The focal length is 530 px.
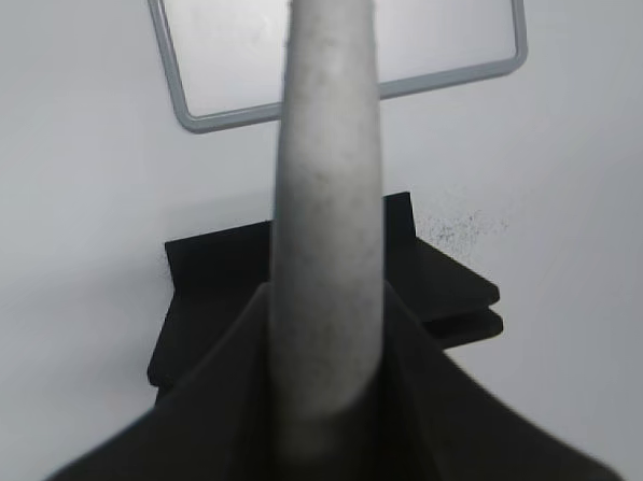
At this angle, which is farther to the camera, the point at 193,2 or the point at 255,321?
the point at 193,2

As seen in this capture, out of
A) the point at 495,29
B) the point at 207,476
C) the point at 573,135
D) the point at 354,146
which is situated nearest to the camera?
the point at 207,476

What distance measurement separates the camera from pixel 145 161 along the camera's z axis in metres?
0.317

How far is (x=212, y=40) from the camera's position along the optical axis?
304 millimetres

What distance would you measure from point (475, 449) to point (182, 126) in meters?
0.287

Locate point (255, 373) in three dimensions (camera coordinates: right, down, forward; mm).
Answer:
(-10, 21, 83)

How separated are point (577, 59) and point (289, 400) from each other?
34.1 centimetres

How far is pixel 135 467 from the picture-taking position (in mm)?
60

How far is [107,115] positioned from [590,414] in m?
0.399

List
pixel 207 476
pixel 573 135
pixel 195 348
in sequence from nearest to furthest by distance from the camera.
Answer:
pixel 207 476 → pixel 195 348 → pixel 573 135

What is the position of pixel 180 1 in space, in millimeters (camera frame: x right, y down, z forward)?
(-80, -135, 297)

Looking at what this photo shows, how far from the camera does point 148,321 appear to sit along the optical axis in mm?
339

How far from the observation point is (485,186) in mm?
354

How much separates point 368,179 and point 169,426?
0.046 m

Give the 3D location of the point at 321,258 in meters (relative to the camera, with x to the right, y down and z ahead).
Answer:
(0.000, 0.003, 0.083)

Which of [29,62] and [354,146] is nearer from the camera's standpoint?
[354,146]

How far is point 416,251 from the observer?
12.85 inches

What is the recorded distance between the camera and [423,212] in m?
0.351

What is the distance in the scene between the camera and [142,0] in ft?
0.975

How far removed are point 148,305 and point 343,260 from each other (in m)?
0.279

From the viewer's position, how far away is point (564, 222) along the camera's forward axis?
368mm
